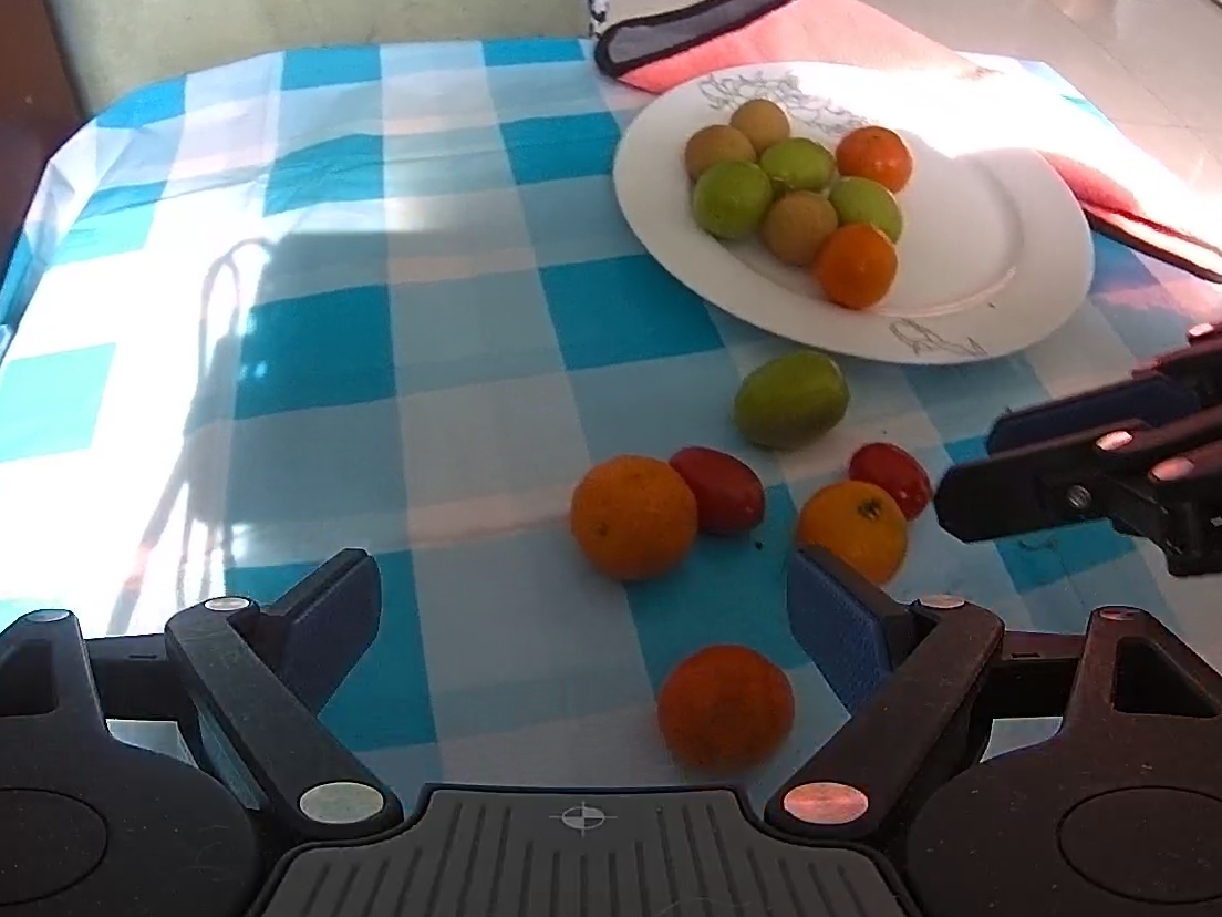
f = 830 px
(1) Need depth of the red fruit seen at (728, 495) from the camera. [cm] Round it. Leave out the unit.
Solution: 22
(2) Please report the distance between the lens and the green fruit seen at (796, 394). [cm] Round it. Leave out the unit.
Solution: 24
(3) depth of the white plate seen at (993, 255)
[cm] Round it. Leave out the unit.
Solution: 31
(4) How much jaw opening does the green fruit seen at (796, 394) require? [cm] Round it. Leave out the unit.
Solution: 4
